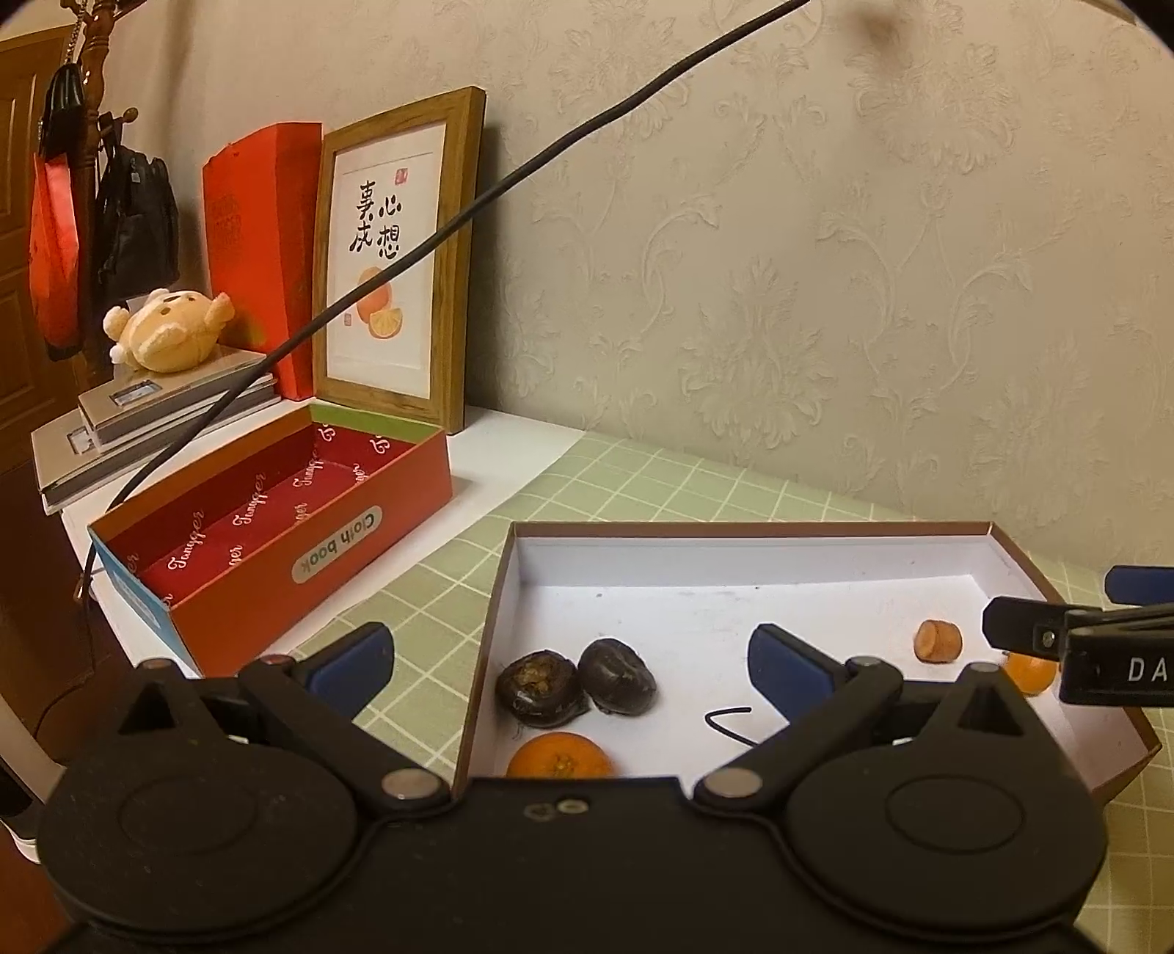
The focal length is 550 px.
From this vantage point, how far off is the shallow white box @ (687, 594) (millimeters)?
Approximately 311 mm.

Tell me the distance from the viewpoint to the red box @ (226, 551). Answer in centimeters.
The camera is 35.0 cm from the red box @ (226, 551).

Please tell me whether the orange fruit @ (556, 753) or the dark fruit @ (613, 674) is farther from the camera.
The farther one is the dark fruit.

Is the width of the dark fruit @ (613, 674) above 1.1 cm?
Yes

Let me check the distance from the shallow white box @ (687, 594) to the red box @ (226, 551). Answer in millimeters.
Best guess: 330 mm.

